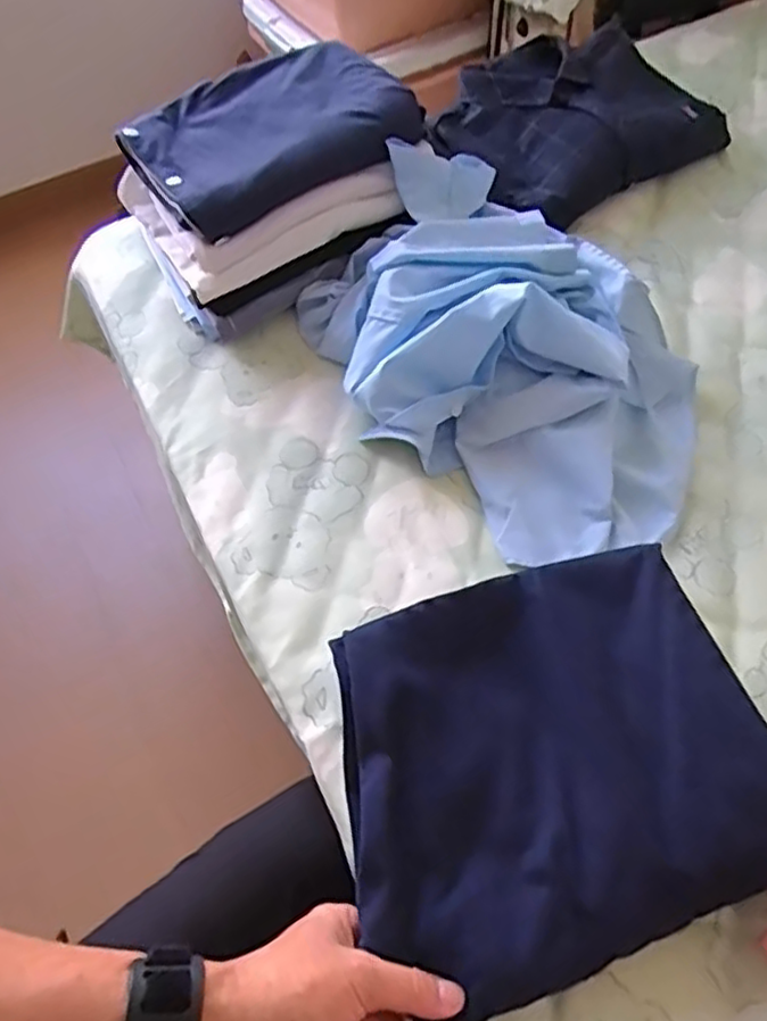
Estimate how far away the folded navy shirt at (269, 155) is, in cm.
77.5
